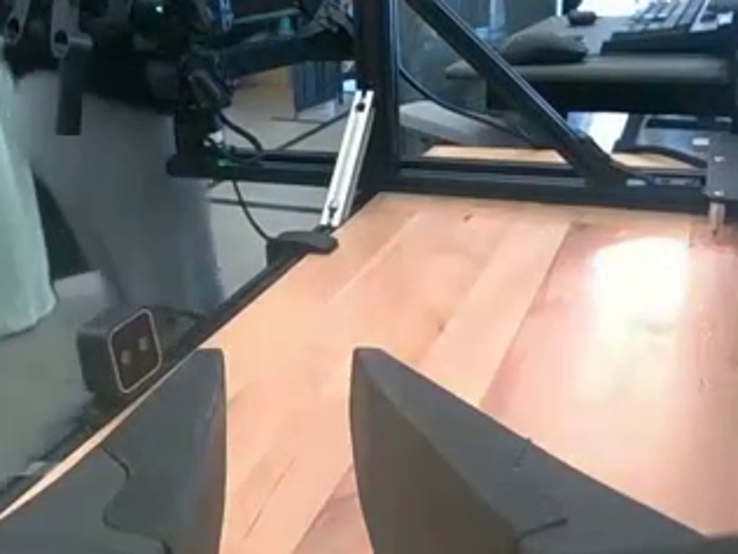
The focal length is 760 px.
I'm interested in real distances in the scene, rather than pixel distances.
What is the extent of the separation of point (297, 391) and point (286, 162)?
47.9cm

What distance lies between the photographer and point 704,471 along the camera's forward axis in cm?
40.8

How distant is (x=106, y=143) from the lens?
90.6cm

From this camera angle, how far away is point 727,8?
43.06 inches

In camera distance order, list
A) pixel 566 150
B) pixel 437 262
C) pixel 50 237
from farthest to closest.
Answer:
pixel 50 237 → pixel 566 150 → pixel 437 262

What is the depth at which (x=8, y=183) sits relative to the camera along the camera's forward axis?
210.3cm

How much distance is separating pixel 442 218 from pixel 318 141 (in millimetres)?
247

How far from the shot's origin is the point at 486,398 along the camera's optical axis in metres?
0.47

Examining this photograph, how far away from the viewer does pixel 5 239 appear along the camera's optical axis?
2.19m

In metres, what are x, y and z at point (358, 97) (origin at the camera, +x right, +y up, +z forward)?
(-0.013, 0.186, 0.791)

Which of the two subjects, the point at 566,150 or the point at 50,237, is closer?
the point at 566,150

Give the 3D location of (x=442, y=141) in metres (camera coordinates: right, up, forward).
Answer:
(0.088, 0.170, 0.978)

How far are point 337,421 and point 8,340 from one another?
7.566 ft

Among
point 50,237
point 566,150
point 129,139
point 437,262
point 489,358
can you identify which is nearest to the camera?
point 489,358

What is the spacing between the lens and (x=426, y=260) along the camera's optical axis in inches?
25.79

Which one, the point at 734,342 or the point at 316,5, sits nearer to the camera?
the point at 734,342

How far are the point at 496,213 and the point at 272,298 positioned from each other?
26.3 cm

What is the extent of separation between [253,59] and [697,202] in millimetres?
507

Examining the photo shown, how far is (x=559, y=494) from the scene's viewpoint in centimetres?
7.0

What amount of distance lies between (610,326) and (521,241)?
0.515ft

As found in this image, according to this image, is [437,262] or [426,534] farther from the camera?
[437,262]

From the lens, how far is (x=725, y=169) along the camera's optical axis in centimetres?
75.4

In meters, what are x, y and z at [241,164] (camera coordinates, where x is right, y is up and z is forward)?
(-0.155, 0.136, 0.904)
